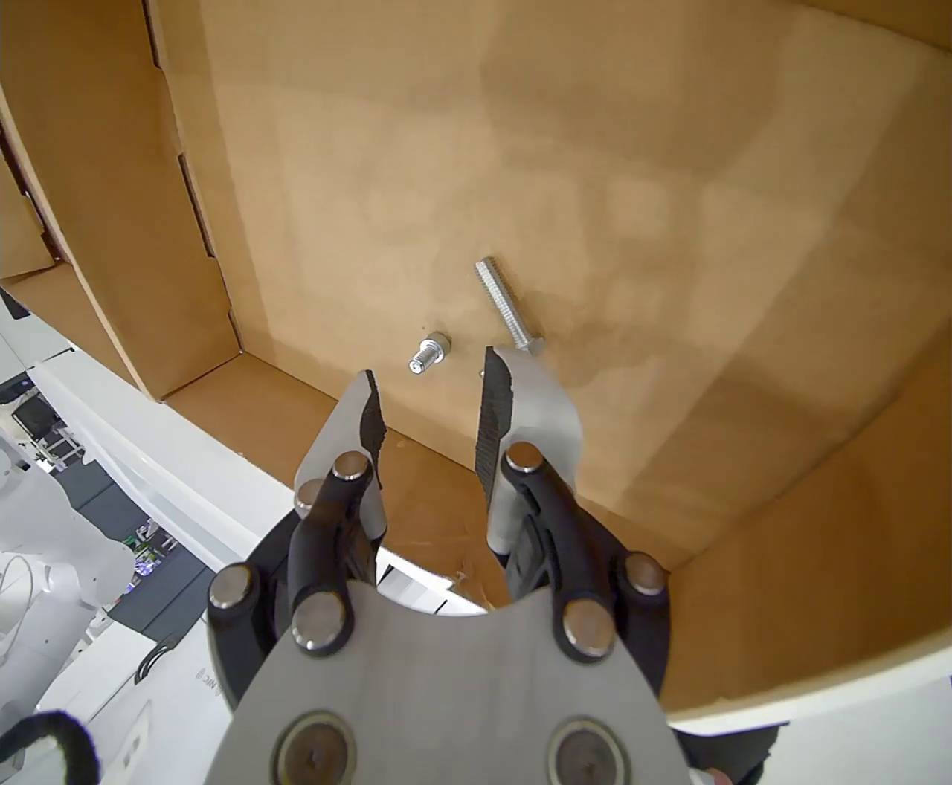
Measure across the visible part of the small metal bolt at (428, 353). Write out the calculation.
True size ≈ 2.1 cm
Edge pixels: (411, 371), (446, 336)
Size in pixels = √((446 - 411)² + (371 - 336)²) = 49 px
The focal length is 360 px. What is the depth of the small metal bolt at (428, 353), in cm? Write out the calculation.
Depth = focal length × true size / size in pixels = 360 × 2.1 / 49 = 15.4 cm
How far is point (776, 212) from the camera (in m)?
0.082
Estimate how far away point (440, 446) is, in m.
0.207
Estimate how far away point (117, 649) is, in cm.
355.6
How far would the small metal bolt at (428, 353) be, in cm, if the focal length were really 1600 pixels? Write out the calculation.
Depth = focal length × true size / size in pixels = 1600 × 2.1 / 49 = 68.6 cm
